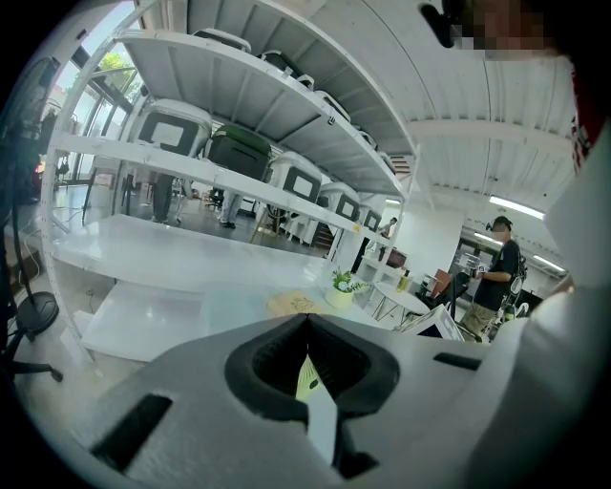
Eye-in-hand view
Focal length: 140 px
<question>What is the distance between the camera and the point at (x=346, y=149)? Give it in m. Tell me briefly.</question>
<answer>Around 0.77 meters.</answer>
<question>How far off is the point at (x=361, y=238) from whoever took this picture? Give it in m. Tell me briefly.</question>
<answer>Somewhere near 1.63 meters.</answer>
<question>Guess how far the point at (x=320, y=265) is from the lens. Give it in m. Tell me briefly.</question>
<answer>Estimated at 1.22 meters.</answer>
